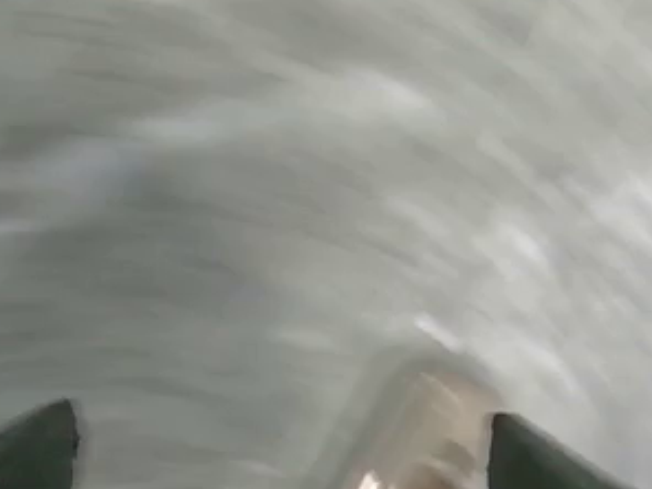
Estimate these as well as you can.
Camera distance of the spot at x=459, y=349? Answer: roughly 0.269 meters
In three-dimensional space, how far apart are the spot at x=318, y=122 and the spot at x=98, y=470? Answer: roughly 0.103 meters
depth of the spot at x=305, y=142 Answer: roughly 0.213 meters
